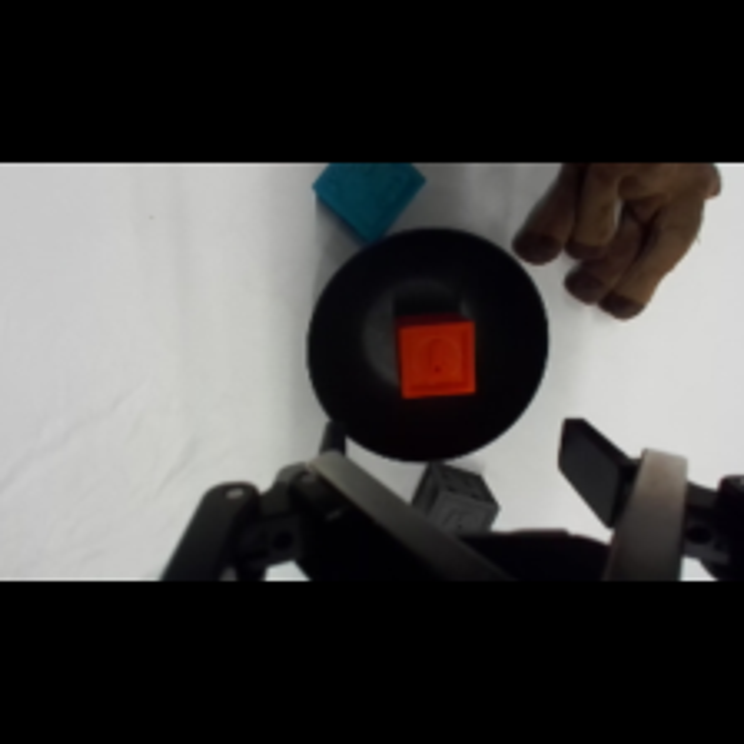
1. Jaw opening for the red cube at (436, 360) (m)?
0.056
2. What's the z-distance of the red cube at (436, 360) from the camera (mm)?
306
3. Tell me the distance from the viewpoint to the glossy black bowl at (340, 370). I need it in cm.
33.2
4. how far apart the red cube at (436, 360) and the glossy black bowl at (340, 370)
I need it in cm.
8.0
